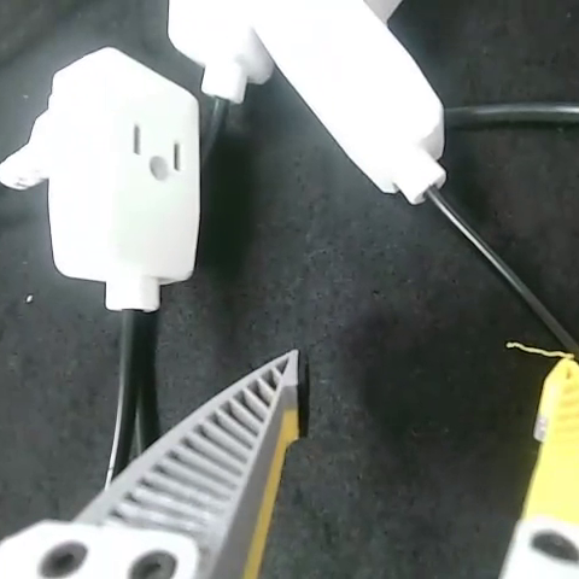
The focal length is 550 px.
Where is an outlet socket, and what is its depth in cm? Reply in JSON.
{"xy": [128, 169], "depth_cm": 12.0}
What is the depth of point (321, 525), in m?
0.14
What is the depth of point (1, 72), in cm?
17.6
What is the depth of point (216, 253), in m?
0.15
